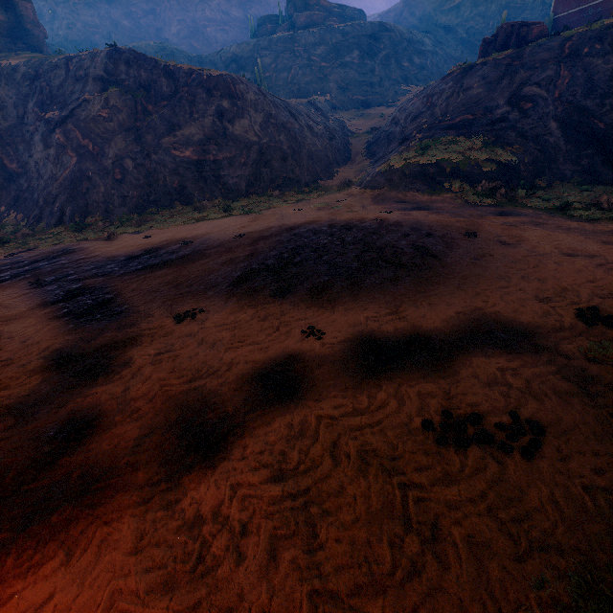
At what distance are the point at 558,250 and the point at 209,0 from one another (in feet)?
306

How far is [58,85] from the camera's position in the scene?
28.6m

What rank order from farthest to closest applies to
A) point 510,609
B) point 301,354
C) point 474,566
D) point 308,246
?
point 308,246 → point 301,354 → point 474,566 → point 510,609

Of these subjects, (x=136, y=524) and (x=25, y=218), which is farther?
(x=25, y=218)

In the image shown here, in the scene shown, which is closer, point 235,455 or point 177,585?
point 177,585

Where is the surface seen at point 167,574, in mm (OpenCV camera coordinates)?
(-1421, 2729, 3125)

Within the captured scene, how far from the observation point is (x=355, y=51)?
49.0m

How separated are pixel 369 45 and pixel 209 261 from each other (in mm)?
56209

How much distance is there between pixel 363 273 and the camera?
937cm

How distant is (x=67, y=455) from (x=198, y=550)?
9.10ft

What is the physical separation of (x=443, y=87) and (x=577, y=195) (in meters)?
16.8

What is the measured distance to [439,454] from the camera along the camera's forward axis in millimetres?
3857

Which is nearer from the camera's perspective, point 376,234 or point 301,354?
point 301,354

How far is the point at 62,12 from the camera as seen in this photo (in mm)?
63062

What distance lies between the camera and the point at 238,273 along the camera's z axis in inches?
413

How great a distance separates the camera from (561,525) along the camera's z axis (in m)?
3.12

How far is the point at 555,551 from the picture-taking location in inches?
116

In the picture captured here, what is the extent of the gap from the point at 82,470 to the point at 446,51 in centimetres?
7511

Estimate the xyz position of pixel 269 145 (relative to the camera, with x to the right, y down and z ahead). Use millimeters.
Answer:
(-3087, -13510, 25656)

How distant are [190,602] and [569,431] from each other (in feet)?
15.8

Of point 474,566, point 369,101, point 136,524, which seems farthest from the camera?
point 369,101

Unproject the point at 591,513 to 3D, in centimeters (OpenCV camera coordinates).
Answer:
(296, 215, 318)

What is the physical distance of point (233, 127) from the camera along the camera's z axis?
82.0ft
